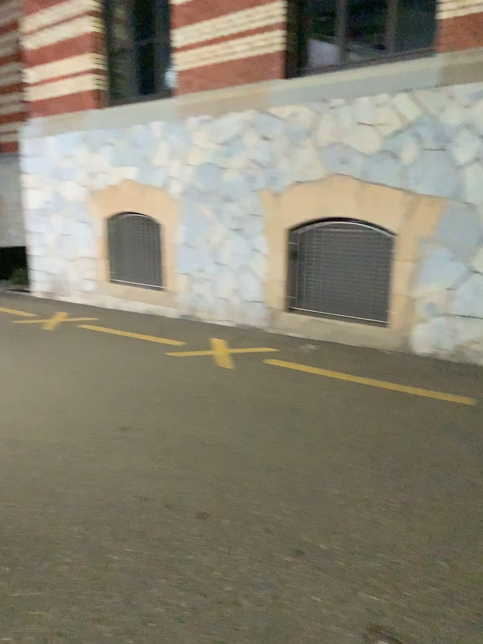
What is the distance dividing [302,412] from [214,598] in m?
1.98

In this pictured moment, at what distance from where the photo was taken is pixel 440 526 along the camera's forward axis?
2.61 m

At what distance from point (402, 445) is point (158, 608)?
1.95 m

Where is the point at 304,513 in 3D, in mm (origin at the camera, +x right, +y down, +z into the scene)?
(329, 1020, 2748)

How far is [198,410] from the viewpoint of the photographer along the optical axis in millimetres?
4141

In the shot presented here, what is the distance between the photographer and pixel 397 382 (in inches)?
181

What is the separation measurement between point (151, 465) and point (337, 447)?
1.19 meters

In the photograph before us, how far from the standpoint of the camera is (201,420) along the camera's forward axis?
3953 millimetres

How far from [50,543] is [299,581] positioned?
47.6 inches

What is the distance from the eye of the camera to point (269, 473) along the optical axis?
3.17 meters

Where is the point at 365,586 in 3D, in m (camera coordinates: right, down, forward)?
(0.52, 1.12, 2.21)

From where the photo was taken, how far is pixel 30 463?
339 cm

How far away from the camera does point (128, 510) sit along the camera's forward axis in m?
2.82

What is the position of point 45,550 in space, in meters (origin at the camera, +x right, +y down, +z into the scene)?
(-0.92, 1.12, 2.53)

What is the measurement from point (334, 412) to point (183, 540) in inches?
70.4

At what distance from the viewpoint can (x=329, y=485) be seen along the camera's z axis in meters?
3.00

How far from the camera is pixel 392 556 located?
240cm
